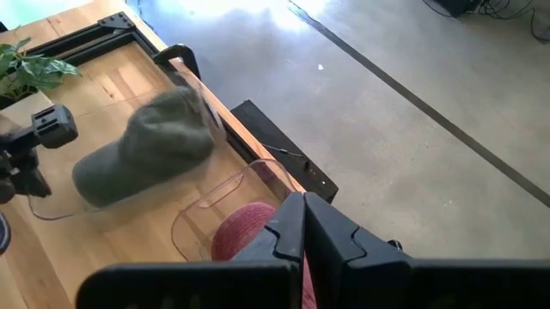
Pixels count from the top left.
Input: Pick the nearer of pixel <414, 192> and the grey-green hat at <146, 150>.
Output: the grey-green hat at <146, 150>
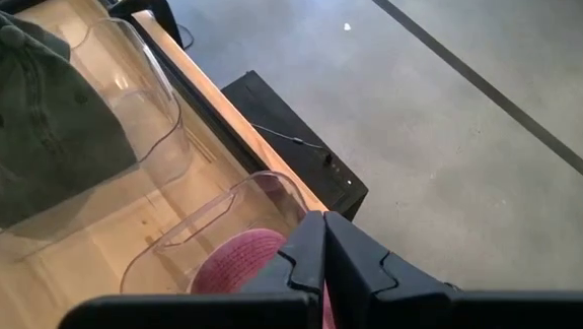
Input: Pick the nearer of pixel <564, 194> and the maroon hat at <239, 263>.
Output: the maroon hat at <239, 263>
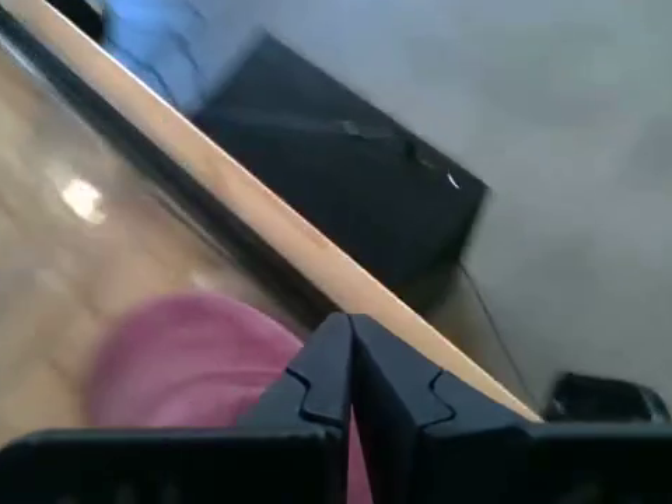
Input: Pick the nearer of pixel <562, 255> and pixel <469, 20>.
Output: pixel <562, 255>
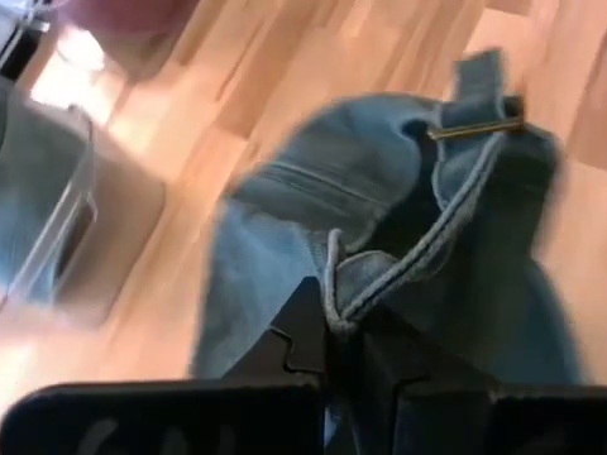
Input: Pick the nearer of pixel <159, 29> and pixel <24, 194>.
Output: pixel <24, 194>
